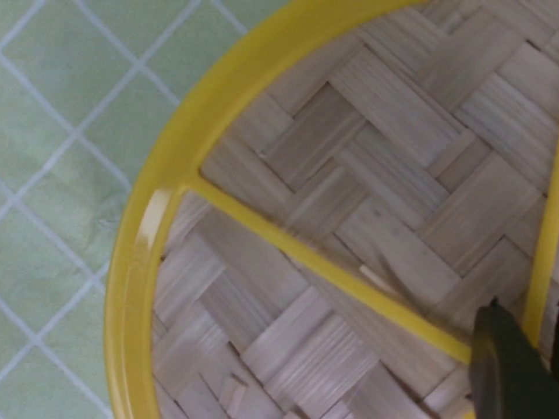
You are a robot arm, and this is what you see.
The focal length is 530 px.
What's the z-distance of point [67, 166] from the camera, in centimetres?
Roughly 24.2cm
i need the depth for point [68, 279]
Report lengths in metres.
Roughly 0.244m
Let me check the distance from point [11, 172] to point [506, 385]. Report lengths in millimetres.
Roughly 230mm
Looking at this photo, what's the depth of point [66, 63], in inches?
Roughly 9.4in
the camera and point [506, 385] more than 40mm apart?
Yes
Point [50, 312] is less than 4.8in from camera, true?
No
